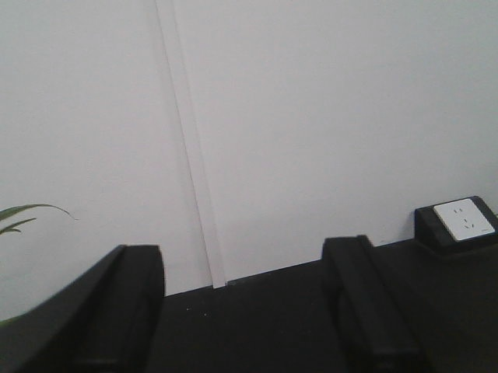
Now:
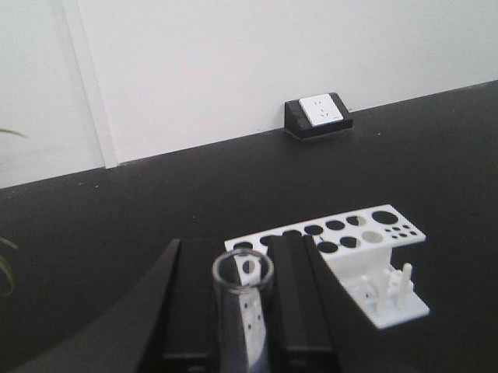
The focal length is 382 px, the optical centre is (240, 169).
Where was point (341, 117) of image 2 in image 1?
[492, 230]
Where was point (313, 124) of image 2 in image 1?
[457, 239]
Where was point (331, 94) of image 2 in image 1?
[474, 198]
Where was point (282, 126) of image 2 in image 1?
[411, 236]
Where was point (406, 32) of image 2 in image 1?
out of view
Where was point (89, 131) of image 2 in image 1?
[199, 248]
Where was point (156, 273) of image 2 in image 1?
on the gripper
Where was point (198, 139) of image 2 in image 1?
[312, 253]
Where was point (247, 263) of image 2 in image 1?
moved
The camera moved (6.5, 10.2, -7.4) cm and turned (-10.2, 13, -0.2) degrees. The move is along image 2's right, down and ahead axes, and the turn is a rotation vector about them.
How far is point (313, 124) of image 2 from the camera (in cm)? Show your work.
Same point in image 1: (457, 239)
Lens distortion: small
Without the rotation = (457, 239) rotated by (10.2, -13, 0.2) degrees = (351, 167)
Disparity in y = 167 - 124 = 43 px
Pixels from centre = 167 - 169 = -2 px
Depth = (focal length * move down - pixels from centre * move ahead) / disparity = (382 * 10.2 - (-2) * (-7.4)) / 43 = (3896.4 - 14.8) / 43 = 3881.6 / 43 = 90.3 cm
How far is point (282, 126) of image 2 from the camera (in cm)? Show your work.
Same point in image 1: (411, 236)
Lens distortion: small
Without the rotation = (411, 236) rotated by (10.2, -13, 0.2) degrees = (313, 165)
Disparity in y = 165 - 126 = 39 px
Pixels from centre = 165 - 169 = -4 px
Depth = (focal length * move down - pixels from centre * move ahead) / disparity = (382 * 10.2 - (-4) * (-7.4)) / 39 = (3896.4 - 29.6) / 39 = 3866.8 / 39 = 99.1 cm
